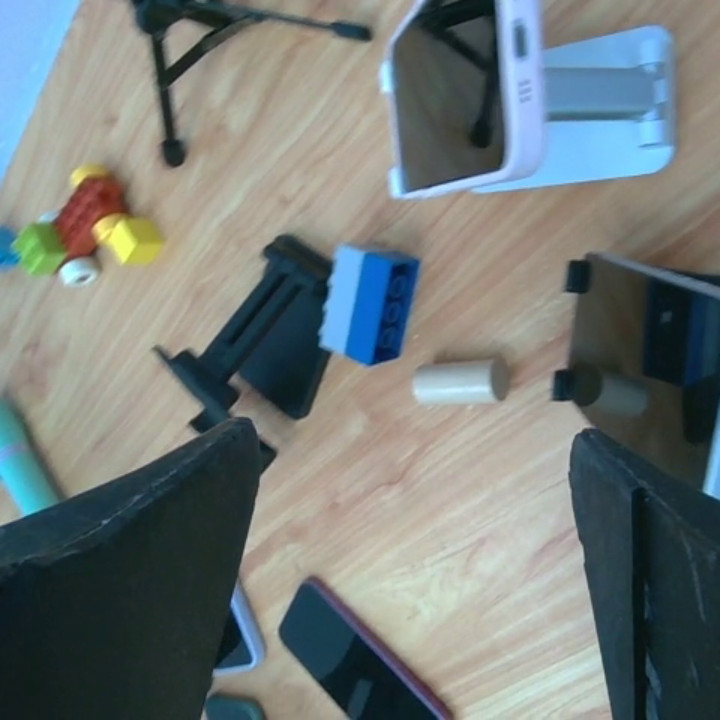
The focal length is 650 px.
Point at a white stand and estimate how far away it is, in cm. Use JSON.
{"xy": [609, 74], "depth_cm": 27.3}
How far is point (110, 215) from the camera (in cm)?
50.0
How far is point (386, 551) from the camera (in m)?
0.43
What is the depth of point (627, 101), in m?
0.28
